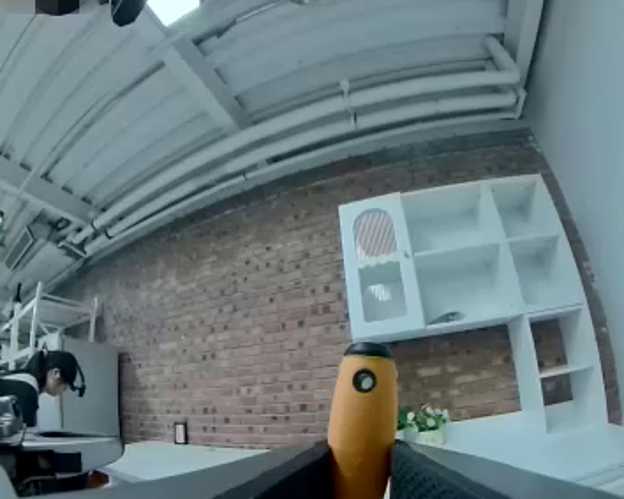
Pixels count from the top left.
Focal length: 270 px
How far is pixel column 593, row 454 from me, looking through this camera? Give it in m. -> Approximately 0.34 m
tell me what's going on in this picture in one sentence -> a gripper holds up an orange object with a black end in a room with a brick wall and a white shelf unit, while a person in a dark cap leans over at the left.
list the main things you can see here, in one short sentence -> there's an orange object with a black end in the gripper, a white wall cabinet with shelves, potted flowers, ceiling pipes, a small dark frame and a person in a cap.
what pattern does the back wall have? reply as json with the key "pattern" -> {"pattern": "brick"}
